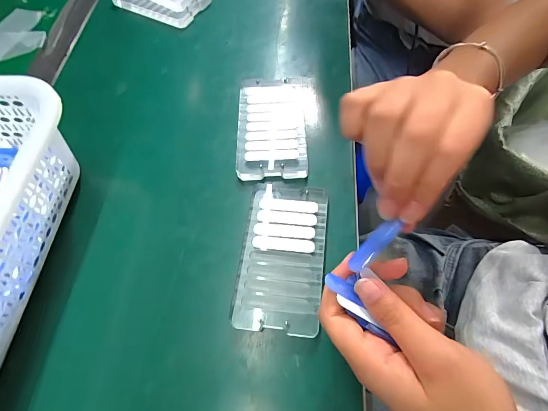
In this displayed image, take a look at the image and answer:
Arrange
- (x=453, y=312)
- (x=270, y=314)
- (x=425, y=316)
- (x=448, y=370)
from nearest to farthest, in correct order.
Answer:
1. (x=448, y=370)
2. (x=425, y=316)
3. (x=270, y=314)
4. (x=453, y=312)

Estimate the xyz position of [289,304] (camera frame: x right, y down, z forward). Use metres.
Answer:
(0.012, 0.076, 0.240)

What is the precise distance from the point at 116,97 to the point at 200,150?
5.22 inches

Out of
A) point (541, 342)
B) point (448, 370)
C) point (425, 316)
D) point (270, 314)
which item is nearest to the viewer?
point (448, 370)

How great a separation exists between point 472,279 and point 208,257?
0.298 metres

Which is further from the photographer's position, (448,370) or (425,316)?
(425,316)

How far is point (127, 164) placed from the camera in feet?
1.073

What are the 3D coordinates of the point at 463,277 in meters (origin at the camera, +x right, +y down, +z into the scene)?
(0.230, 0.088, 0.370)

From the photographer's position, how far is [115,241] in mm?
283

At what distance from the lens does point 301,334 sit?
234mm

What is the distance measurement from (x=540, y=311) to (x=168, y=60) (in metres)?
0.464

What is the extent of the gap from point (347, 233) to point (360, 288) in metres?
0.100

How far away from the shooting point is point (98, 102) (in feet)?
1.199

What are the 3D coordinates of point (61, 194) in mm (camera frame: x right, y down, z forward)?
(-186, -10, 286)

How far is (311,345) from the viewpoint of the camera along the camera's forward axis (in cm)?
23.1

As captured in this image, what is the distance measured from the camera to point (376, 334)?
0.576ft

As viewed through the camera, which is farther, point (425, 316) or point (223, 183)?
point (223, 183)

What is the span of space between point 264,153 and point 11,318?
23.4 cm

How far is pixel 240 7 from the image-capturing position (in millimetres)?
419

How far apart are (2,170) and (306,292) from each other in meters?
0.290

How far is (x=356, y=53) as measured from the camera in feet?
2.081

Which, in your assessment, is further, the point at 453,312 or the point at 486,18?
the point at 486,18

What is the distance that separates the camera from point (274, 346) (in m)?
0.237
